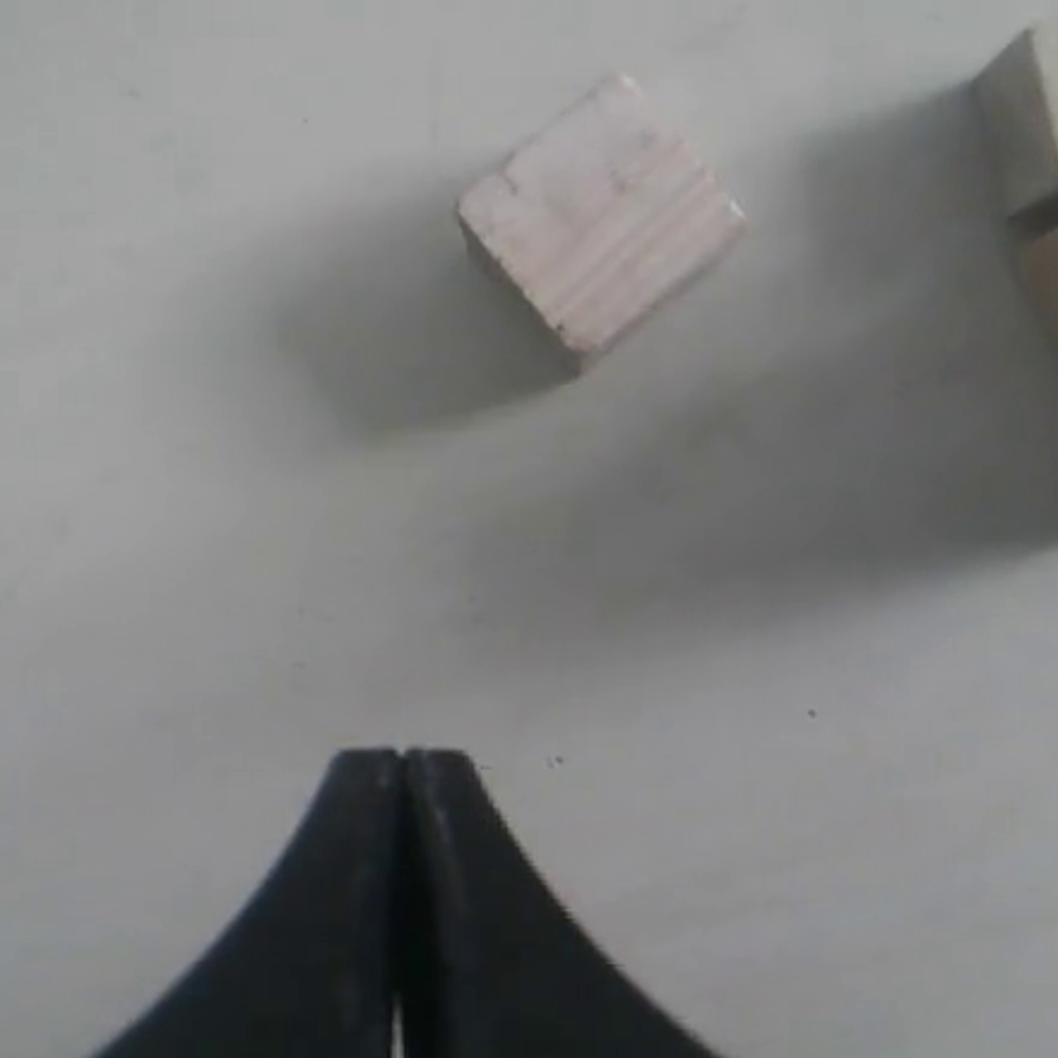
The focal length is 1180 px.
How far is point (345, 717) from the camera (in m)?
0.339
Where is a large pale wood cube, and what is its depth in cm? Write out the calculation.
Position in the image: (604, 215)
Endpoints: (518, 287), (686, 147)
Apparent size = √((686 - 518)² + (287 - 147)²) = 219 px
Physical size ≈ 5.0 cm
Depth = focal length · physical size / apparent size = 1180 · 5.0 / 219 = 26.9 cm
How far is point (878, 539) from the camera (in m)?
0.319
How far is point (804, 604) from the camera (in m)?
0.322
